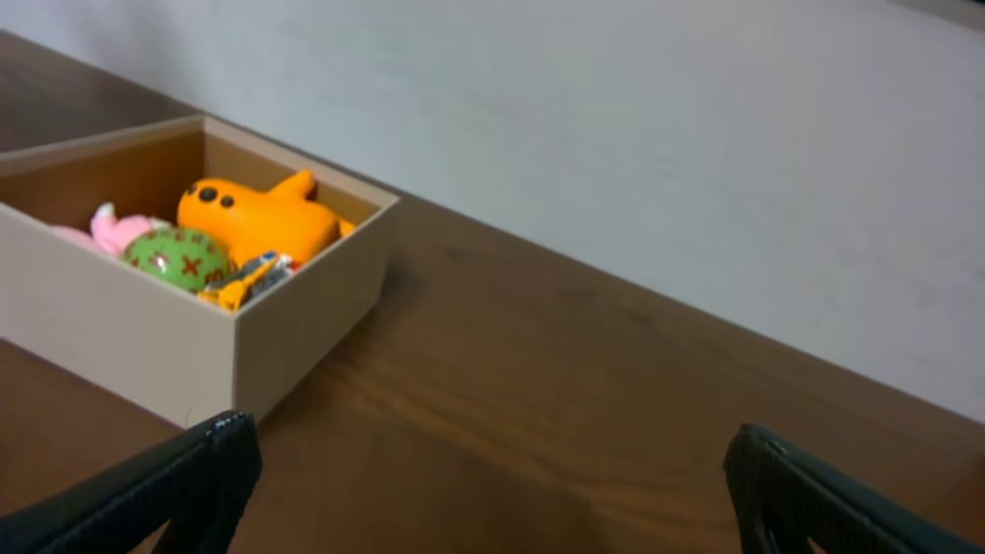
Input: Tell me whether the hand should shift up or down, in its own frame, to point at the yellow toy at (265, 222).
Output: down
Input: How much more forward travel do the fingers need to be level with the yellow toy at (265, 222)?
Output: roughly 27.0 cm
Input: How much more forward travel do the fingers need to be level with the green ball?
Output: roughly 20.1 cm
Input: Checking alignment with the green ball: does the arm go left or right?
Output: left
